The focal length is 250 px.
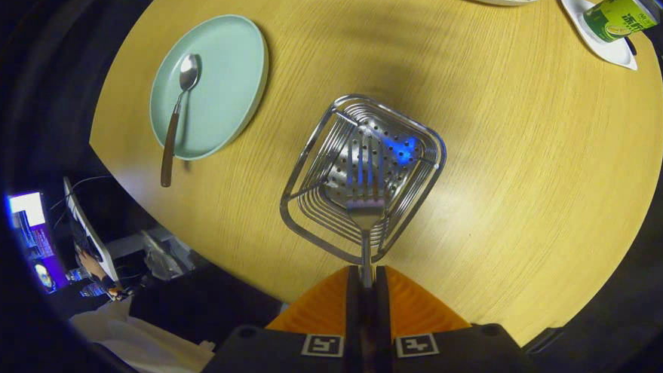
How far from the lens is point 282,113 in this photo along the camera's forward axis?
0.247 metres

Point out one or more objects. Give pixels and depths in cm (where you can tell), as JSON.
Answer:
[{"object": "round wooden table", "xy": [486, 120], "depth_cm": 19.2}, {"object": "plate", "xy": [210, 85], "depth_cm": 26.0}, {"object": "wire cutlery holder", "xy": [365, 176]}]

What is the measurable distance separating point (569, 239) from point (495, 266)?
10.7cm

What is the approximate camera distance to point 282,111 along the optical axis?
24.7 cm

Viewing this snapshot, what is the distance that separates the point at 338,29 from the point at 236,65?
0.127m

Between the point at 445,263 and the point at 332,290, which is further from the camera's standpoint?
the point at 445,263

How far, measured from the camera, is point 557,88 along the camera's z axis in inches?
6.34

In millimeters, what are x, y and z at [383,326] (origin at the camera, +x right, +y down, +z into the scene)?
(18, 63, 81)

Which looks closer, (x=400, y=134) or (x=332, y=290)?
(x=332, y=290)

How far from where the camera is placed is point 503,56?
17.4 centimetres

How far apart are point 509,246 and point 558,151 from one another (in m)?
0.130

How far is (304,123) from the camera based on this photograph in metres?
0.243

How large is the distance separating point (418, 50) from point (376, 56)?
0.140 feet

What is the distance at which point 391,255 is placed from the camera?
24.3 centimetres

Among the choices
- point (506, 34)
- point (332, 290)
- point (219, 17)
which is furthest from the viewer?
point (219, 17)

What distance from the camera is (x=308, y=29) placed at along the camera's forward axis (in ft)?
0.732

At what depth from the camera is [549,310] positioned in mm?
199

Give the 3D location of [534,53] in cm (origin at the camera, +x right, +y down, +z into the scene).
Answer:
(21.5, -16.7, 16.1)
